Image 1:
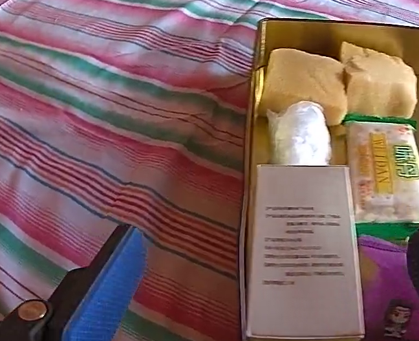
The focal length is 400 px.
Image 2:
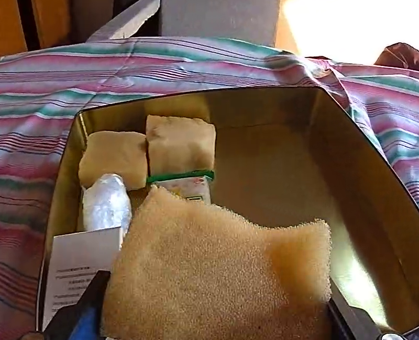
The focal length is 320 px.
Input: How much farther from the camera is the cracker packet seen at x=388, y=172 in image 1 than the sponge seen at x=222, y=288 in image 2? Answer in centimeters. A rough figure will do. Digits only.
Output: 15
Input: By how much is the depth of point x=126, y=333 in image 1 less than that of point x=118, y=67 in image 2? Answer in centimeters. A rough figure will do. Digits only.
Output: 28
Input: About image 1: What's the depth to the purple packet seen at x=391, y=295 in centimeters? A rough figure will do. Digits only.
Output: 18
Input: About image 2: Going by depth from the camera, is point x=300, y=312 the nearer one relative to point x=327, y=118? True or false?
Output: true
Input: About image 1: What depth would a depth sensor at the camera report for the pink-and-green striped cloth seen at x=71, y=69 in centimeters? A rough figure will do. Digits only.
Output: 37
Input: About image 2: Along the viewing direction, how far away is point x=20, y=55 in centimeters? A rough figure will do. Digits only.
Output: 56
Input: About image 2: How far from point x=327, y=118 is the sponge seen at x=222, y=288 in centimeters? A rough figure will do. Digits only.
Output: 29
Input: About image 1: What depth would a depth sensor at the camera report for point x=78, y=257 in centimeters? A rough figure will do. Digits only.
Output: 24
